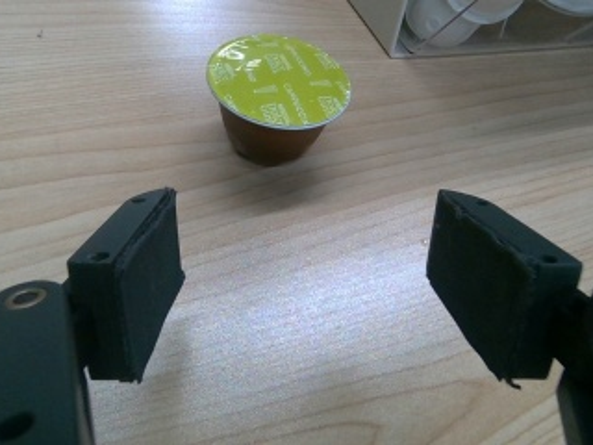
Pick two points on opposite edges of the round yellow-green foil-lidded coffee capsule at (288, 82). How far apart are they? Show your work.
Physical size ≈ 5.2 cm
Opposite edges: (209, 70), (350, 93)
Apparent size = √((350 - 209)² + (93 - 70)²) = 143 px
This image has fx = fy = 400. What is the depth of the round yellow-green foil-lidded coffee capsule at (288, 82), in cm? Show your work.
Depth = focal length · physical size / apparent size = 400 · 5.2 / 143 = 14.5 cm
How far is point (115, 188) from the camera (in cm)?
15.2
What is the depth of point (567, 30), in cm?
24.7
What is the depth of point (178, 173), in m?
0.161
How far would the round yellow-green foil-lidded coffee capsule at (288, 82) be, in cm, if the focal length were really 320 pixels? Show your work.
Depth = focal length · physical size / apparent size = 320 · 5.2 / 143 = 11.6 cm
